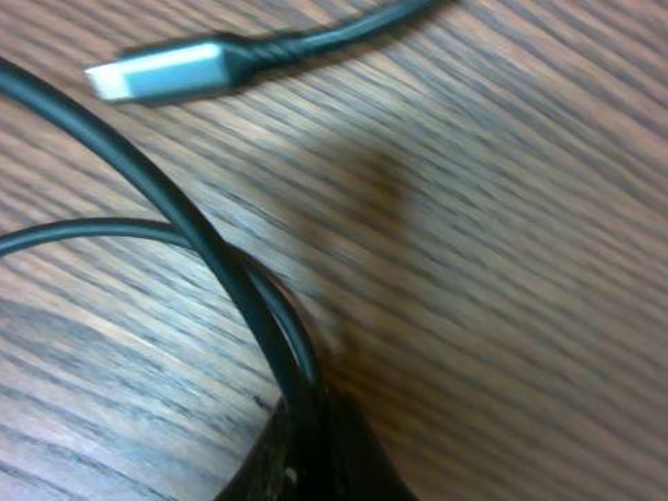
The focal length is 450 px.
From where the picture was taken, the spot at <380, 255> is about 9.9 cm away.
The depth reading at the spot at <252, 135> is 9.8 cm.
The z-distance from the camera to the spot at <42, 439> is 10.2 cm.
